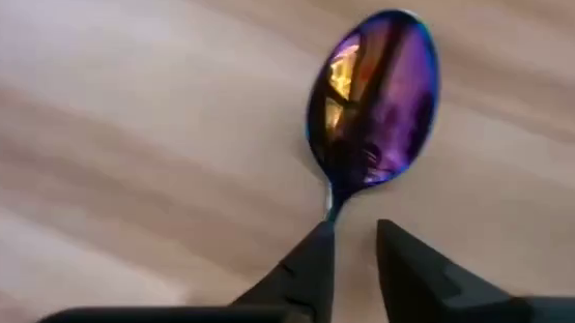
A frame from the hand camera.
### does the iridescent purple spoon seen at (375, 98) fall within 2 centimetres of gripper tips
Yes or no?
No.

